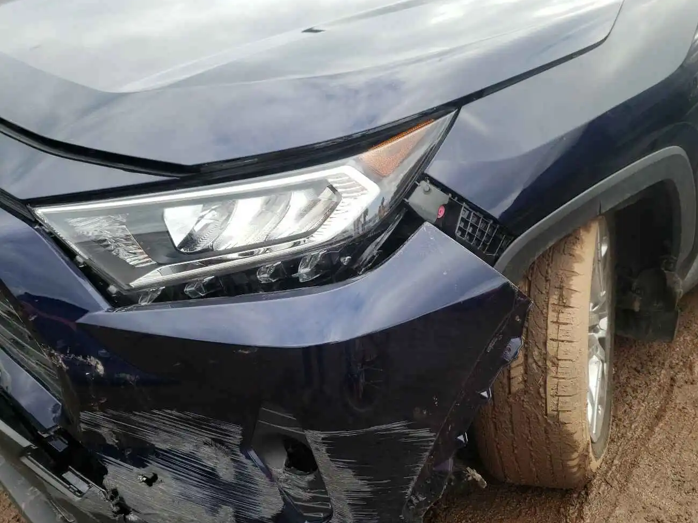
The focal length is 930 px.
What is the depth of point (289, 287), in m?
1.416
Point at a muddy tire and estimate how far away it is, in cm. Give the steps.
Pixel: (552, 373)
Edges: (529, 484), (588, 224)
Size in the image = sqrt((588 - 529)^2 + (484 - 224)^2) = 267 px
Real size: about 53.8 cm
Distance from the camera = focal length * real size / size in the image = 930 * 53.8 / 267 = 187.4 cm
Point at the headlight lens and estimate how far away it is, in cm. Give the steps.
Pixel: (240, 218)
Edges: (75, 252), (436, 146)
Size in the image = sqrt((436 - 75)^2 + (252 - 146)^2) = 376 px
Real size: about 56.7 cm
Distance from the camera = focal length * real size / size in the image = 930 * 56.7 / 376 = 140.2 cm
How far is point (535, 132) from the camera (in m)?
1.550
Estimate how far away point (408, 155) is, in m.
1.456
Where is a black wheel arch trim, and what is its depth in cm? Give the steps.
Pixel: (610, 200)
Edges: (495, 265), (694, 177)
Size in the image = sqrt((694 - 495)^2 + (265 - 177)^2) = 218 px
Real size: about 40.1 cm
Distance from the camera = focal length * real size / size in the image = 930 * 40.1 / 218 = 171.1 cm
